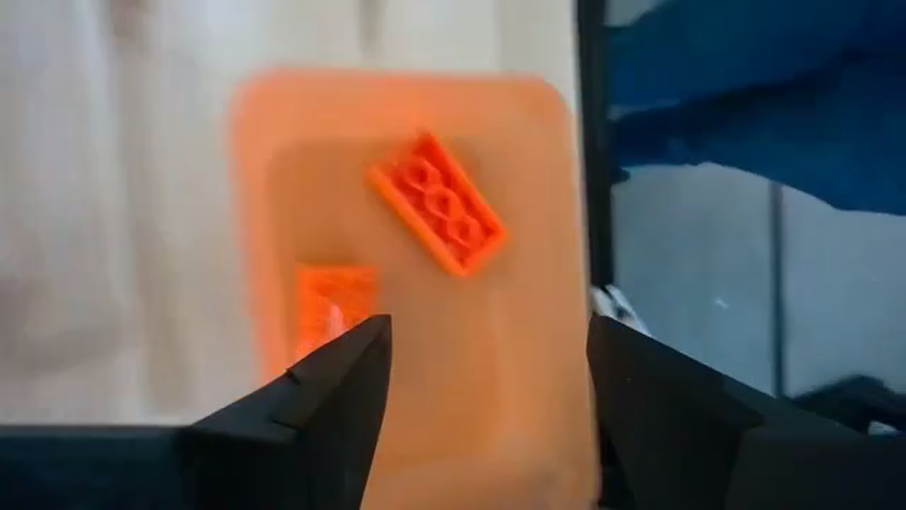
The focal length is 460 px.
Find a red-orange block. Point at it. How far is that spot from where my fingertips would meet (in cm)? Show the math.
Where the fingertips would meet: at (498, 339), depth ≈ 11.0 cm
Red-orange block: at (422, 183), depth ≈ 20.7 cm
Forward = object depth - fingertip depth = 20.7 - 11.0 = 9.7 cm
Right of the fingertips ≈ -2.5 cm
Down from the fingertips ≈ -5.3 cm
Total distance = √(forward² + right² + down²) = √(9.7² + (-2.5)² + (-5.3)²) = 11.3 cm
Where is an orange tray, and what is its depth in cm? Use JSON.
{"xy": [486, 444], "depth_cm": 24.0}
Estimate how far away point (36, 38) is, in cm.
16.7
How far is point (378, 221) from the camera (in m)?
0.223
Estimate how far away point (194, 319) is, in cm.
19.3
